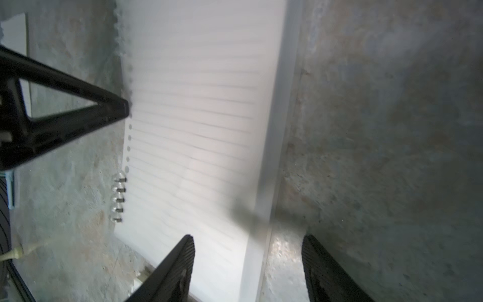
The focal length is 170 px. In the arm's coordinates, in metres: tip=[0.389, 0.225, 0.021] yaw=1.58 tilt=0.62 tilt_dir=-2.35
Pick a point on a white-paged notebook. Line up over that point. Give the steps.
White-paged notebook: at (202, 50)
Where the gripper would land: (258, 230)
Gap right in the picture: about -0.042 m
Gap up in the picture: about 0.114 m
Picture right, in the arm's axes = (cos(yaw), sin(yaw)) = (cos(1.58), sin(1.58)) = (-0.009, 1.000)
Picture up, in the arm's axes = (-sin(yaw), cos(yaw)) = (-1.000, -0.009)
Move = gap right * picture right + gap up * picture up = -0.042 * (-0.009, 1.000) + 0.114 * (-1.000, -0.009) = (-0.114, -0.043) m
Target = tip + move = (0.389, 0.225) + (-0.114, -0.043) = (0.275, 0.182) m
Length of the move = sqrt((-0.114)^2 + (-0.043)^2) = 0.122 m
Lined up already (within 0.02 m)? 0.122 >= 0.02, so no
